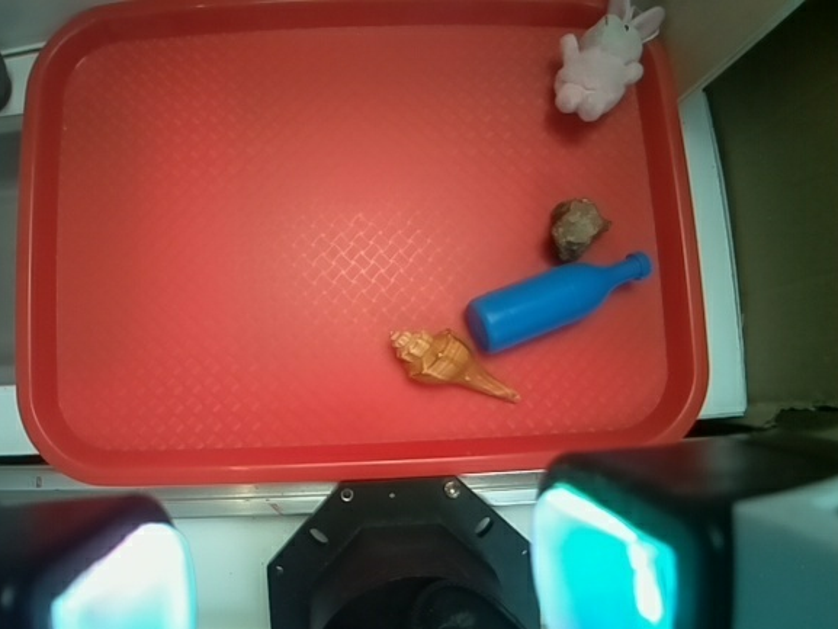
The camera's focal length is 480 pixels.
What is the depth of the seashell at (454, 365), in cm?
28.0
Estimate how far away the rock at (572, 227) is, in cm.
26.8
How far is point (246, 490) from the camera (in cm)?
28.6
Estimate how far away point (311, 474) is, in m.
0.28
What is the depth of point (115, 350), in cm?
29.0
